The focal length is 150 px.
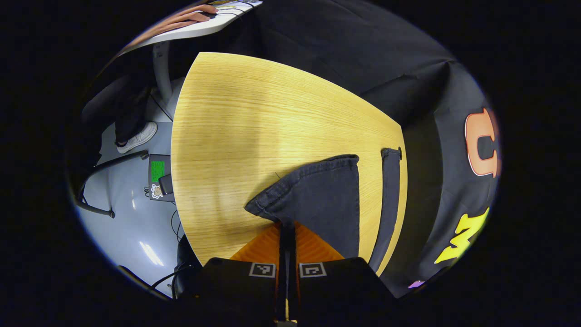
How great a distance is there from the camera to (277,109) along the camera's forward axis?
160mm

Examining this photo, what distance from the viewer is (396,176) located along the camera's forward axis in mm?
373

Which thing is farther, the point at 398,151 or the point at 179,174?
the point at 398,151

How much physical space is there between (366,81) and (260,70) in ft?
1.969

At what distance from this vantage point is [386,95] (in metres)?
0.481

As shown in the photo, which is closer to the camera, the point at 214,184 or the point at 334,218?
the point at 214,184

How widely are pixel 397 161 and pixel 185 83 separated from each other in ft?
1.806

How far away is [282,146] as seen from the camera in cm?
16.1

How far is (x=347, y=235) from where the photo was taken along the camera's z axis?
8.20 inches

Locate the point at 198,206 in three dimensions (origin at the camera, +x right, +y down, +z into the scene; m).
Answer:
(-0.082, 0.041, 0.108)

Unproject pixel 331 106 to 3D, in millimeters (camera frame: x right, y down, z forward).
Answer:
(70, -113, 216)

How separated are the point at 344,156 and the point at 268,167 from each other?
129 millimetres

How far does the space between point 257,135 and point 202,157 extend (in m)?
0.062

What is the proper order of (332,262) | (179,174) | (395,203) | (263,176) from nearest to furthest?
(332,262)
(179,174)
(263,176)
(395,203)

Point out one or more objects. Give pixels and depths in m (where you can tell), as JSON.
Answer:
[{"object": "white desk", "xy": [199, 29]}, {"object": "dark box", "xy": [159, 175]}, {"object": "wooden table", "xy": [245, 113], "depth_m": 0.138}]

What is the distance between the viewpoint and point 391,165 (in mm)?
344

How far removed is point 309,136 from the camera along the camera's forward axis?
18.4 cm

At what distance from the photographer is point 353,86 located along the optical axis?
0.555m
